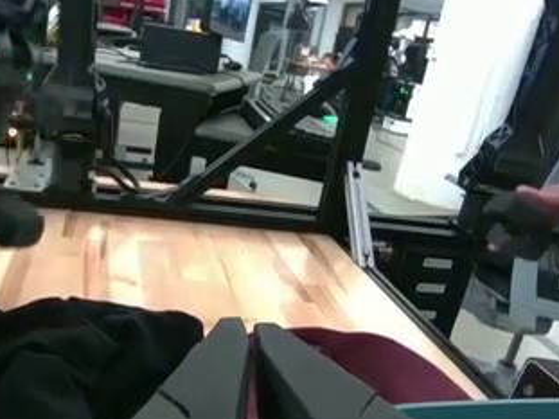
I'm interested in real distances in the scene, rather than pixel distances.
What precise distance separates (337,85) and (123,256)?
505 millimetres

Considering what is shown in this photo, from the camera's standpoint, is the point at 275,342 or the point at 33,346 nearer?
the point at 275,342

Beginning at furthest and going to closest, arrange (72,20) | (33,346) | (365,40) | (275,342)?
(365,40) → (72,20) → (33,346) → (275,342)

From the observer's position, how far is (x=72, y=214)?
852 millimetres

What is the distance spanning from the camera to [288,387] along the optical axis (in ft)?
0.26

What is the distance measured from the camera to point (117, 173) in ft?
3.22

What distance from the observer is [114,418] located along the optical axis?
34.0 centimetres

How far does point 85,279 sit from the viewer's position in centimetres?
62.7

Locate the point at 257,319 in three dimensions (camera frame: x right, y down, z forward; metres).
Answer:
(-0.025, 0.121, 0.642)

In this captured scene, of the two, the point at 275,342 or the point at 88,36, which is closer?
the point at 275,342

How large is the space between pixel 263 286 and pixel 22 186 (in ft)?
1.35

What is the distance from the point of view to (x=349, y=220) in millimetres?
1063

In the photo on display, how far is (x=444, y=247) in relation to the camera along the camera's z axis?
124.1 centimetres

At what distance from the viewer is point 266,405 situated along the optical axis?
0.09 meters

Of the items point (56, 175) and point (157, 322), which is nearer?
point (157, 322)

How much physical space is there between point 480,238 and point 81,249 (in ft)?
2.84

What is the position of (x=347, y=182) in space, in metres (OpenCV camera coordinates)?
(0.118, -0.047, 1.082)

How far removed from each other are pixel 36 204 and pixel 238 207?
14.01 inches

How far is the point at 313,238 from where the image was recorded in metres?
1.07

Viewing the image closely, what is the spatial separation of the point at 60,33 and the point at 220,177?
0.41 metres

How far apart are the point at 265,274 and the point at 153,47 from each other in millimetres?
1331

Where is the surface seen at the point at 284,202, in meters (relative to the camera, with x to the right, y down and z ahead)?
(0.006, -0.013, 1.154)

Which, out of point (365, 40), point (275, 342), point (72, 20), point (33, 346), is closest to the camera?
point (275, 342)
